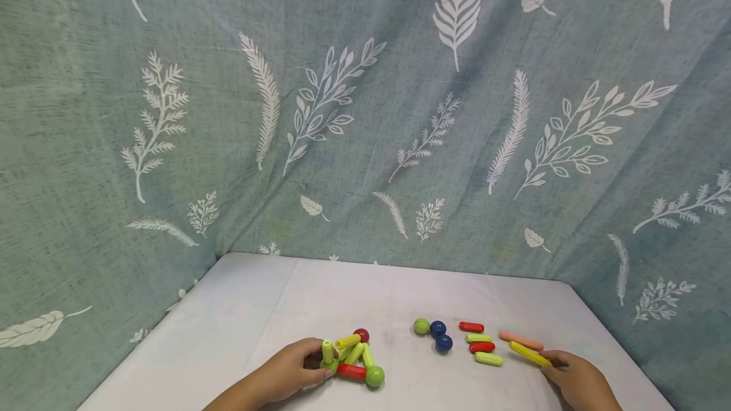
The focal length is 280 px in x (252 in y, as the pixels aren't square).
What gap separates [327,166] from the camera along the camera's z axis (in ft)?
2.312

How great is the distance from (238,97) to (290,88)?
0.108 m

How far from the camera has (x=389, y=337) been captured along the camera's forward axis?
59.1 centimetres

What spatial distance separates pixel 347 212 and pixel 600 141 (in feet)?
2.069

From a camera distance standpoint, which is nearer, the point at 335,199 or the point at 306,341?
the point at 306,341

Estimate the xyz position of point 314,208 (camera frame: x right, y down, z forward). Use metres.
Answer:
(-0.175, 0.013, 0.749)

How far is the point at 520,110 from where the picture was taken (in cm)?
63.0

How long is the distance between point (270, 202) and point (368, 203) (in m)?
0.269

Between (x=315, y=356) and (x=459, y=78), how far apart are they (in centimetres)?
68.1

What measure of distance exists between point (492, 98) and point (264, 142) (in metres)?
0.529

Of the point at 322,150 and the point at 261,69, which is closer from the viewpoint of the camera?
the point at 261,69

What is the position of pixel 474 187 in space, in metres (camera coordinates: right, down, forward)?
(0.245, -0.048, 0.707)

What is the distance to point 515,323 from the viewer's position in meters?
0.643

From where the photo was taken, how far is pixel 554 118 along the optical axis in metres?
0.635

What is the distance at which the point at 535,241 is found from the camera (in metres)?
0.768

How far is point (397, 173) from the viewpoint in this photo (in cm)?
70.6

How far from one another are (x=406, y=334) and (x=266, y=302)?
13.13 inches

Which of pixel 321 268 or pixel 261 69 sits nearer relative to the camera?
pixel 261 69

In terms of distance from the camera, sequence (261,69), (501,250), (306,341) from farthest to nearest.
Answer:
(501,250)
(261,69)
(306,341)

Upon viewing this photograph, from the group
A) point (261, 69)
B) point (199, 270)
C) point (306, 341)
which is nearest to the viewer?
point (306, 341)

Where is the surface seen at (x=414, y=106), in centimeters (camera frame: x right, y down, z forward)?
(8.0, -24.6, 62.1)

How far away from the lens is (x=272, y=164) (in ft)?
2.240

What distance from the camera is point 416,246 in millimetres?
780
